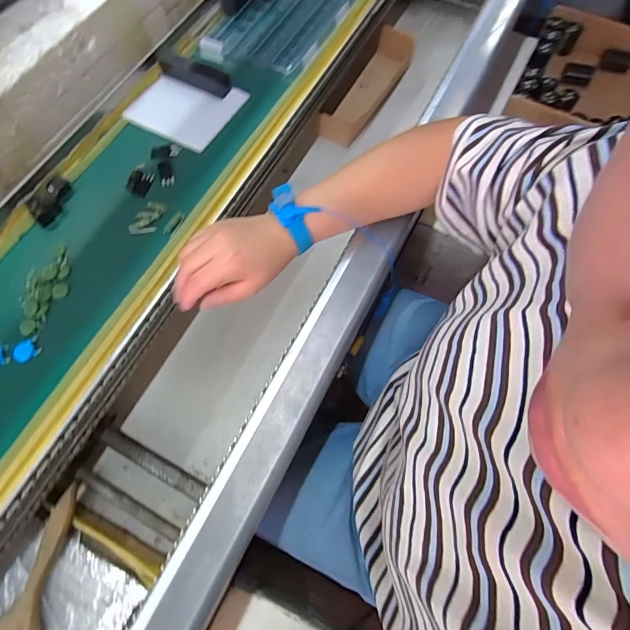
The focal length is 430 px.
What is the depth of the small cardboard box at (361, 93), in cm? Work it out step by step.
Opposite edges: (406, 32), (328, 141)
True size ~ 21.5 cm
Apparent size = sqrt((406 - 328)**2 + (141 - 32)**2) = 134 px
Depth = focal length * true size / apparent size = 430 * 21.5 / 134 = 69.0 cm
